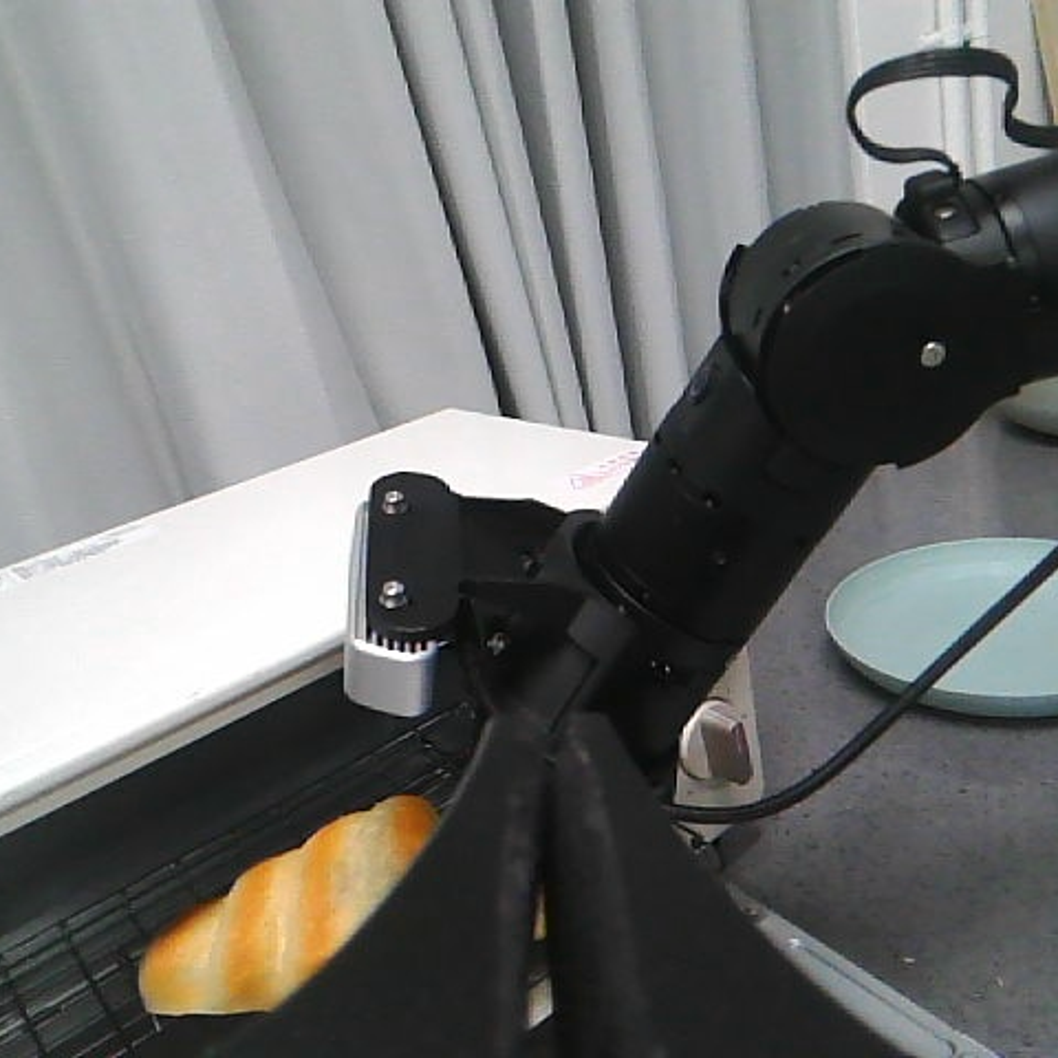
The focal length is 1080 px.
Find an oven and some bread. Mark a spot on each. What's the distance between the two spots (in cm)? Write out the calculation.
Oven: pixel (131, 620), depth ≈ 39.1 cm
Bread: pixel (285, 913), depth ≈ 36.7 cm
Offset in the image plane ≈ 11.3 cm
Depth offset = 39.1 − 36.7 = 2.4 cm
Total distance = √(offset in the image plane² + depth offset²) = √(11.3² + 2.4²) = 11.6 cm
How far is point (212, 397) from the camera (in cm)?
64.2
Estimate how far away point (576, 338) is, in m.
0.819
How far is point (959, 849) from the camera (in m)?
0.484
